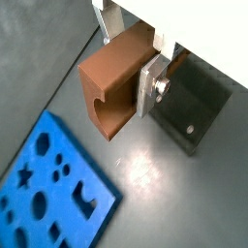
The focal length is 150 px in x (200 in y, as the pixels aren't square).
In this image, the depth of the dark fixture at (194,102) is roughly 29.2 cm.
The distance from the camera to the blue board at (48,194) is 31.0 cm.
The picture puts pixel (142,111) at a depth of 13.4 cm.
